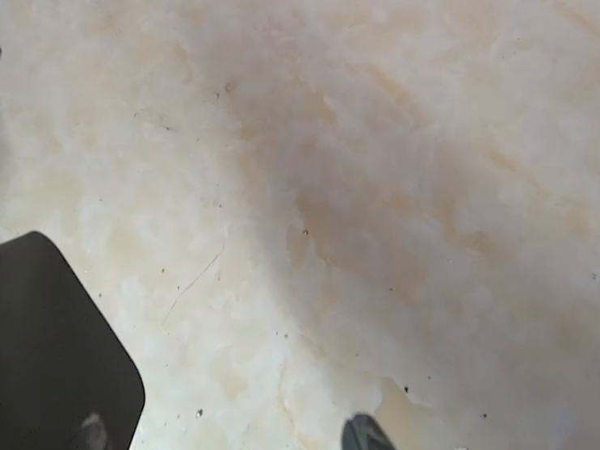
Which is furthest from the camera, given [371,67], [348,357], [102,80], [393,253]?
[102,80]

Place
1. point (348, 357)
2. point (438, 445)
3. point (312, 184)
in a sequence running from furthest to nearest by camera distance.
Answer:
1. point (312, 184)
2. point (348, 357)
3. point (438, 445)

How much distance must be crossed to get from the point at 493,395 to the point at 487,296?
0.169 ft

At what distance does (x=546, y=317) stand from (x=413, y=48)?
0.207m

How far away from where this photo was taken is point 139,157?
0.424 metres

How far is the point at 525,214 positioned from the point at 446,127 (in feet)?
0.249

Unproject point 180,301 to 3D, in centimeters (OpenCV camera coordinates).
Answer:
(-8.3, 4.6, 36.9)

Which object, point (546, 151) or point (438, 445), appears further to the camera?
point (546, 151)

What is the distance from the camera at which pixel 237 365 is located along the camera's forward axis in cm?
34.7

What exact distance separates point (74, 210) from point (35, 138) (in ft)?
0.299

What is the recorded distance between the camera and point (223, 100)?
437mm

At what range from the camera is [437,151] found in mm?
391

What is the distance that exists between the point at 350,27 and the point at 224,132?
0.451ft

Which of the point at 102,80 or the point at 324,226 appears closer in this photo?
the point at 324,226

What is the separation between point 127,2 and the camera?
0.509 metres

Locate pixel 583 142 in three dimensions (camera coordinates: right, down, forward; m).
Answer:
(0.181, -0.054, 0.380)

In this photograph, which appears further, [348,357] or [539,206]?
[539,206]

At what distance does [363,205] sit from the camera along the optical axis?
0.381 metres

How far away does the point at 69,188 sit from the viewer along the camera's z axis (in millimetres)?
421

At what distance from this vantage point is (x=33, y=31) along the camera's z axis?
0.512 metres

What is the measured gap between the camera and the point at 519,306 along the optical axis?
34.3cm

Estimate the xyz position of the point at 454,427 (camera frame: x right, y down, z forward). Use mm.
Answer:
(78, 97, 321)

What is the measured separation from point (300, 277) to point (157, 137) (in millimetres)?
165
